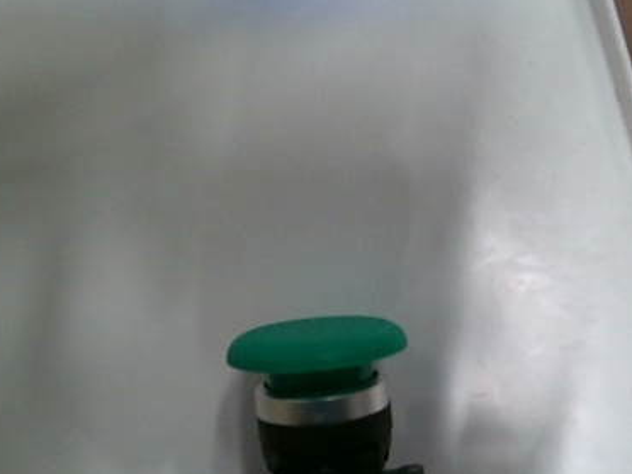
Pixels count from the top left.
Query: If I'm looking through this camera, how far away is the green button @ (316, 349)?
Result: Estimated at 0.137 m.
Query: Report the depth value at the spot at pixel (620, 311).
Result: 0.165 m from the camera.
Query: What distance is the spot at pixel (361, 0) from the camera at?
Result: Looks like 0.173 m.
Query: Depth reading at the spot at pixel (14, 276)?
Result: That's 0.178 m.
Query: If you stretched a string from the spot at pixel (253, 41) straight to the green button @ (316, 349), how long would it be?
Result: 0.084 m
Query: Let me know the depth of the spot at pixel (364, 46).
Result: That's 0.172 m.
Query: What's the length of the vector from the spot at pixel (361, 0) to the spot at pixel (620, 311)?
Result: Straight line: 0.105 m.
